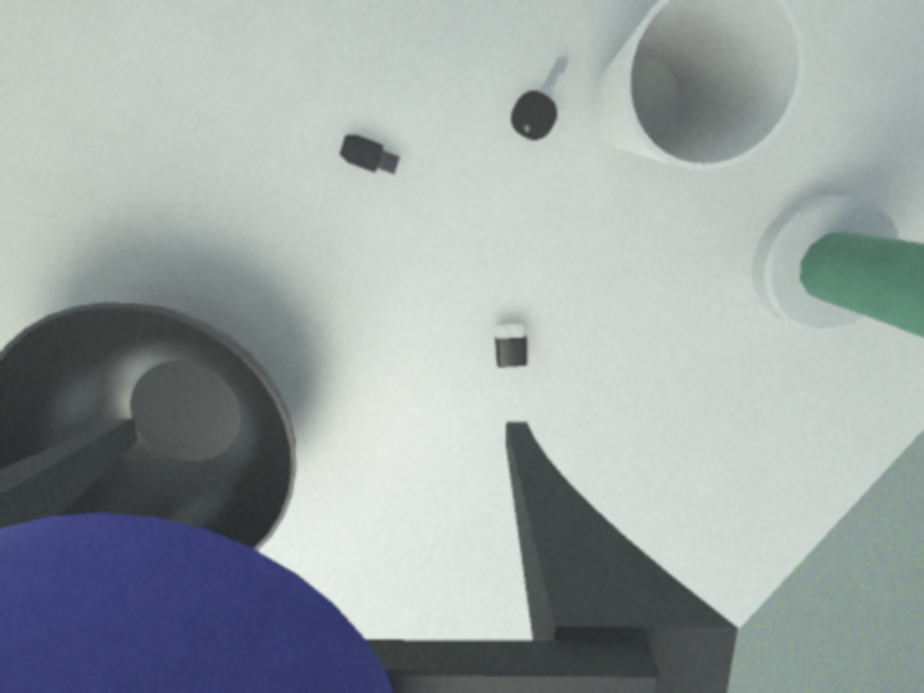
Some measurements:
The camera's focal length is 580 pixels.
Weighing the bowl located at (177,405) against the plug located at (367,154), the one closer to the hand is the plug.
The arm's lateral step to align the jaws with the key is 89 mm right.
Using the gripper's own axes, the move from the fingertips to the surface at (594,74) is 124 mm right, 133 mm up and 243 mm forward.
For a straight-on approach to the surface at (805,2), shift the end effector 251 mm right and 174 mm up.
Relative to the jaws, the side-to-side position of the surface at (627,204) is 151 mm right.
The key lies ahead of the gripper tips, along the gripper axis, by 238 mm.
